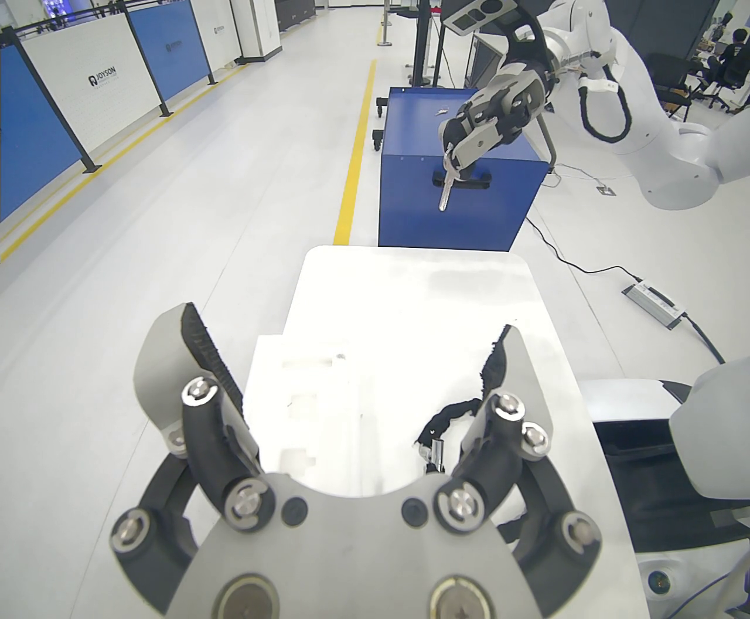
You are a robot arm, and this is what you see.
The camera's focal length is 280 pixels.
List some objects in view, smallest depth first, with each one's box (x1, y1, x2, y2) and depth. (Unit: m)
- black strap: [417, 399, 482, 448]; 0.477 m
- blue metal cabinet: [379, 88, 548, 251]; 0.759 m
- silver power adapter: [622, 280, 686, 330]; 1.407 m
- white partition panel: [23, 15, 159, 152]; 2.359 m
- blue partition panel: [131, 0, 209, 100]; 3.139 m
- white partition panel: [190, 0, 241, 71]; 3.904 m
- white partition panel: [232, 0, 281, 59]; 4.317 m

